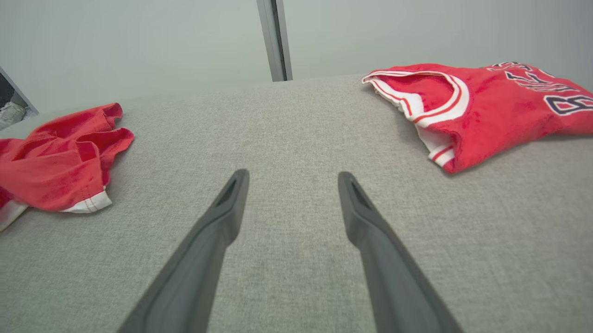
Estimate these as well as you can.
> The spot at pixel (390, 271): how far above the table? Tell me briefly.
The spot at pixel (390, 271) is 7.6 cm above the table.
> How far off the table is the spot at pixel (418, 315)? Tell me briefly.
Relative to the table, the height of the spot at pixel (418, 315) is 7.9 cm.
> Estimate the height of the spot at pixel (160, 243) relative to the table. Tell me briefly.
The spot at pixel (160, 243) is 0.0 cm above the table.
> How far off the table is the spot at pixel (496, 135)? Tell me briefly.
Measured up from the table, the spot at pixel (496, 135) is at 1.6 cm.
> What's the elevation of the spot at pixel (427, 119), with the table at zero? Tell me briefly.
Relative to the table, the height of the spot at pixel (427, 119) is 2.8 cm.
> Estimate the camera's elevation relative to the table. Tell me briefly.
The lens's height over the table is 14.6 cm.
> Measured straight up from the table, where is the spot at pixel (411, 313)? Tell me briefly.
Measured up from the table, the spot at pixel (411, 313) is at 7.8 cm.
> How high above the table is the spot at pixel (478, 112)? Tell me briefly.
The spot at pixel (478, 112) is 1.9 cm above the table.
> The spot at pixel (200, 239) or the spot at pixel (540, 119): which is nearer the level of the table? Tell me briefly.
The one that's lower is the spot at pixel (540, 119).
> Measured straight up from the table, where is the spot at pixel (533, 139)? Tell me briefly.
The spot at pixel (533, 139) is 0.0 cm above the table.
